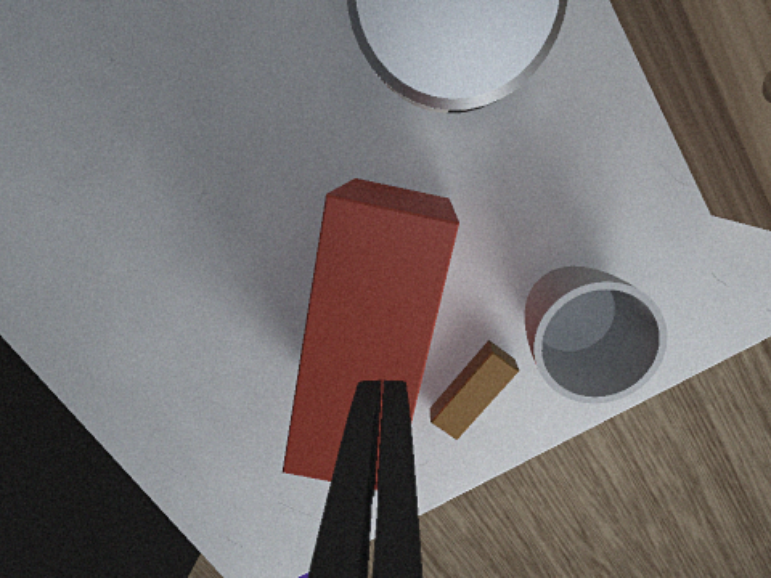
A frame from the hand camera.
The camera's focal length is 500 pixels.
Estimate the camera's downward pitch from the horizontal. 73°
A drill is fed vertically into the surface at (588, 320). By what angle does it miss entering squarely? 0°
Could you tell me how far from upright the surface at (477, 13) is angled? 90°
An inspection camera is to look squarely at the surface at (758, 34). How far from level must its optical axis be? 90°
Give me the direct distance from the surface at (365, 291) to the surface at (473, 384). 10.2 centimetres
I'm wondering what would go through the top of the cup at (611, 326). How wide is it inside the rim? 4.9 centimetres
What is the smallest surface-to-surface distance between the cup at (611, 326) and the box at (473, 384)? 1.3 centimetres
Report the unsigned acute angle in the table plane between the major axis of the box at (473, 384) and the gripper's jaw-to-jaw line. 53°
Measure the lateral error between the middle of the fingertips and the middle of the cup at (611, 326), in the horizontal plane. 8.9 centimetres
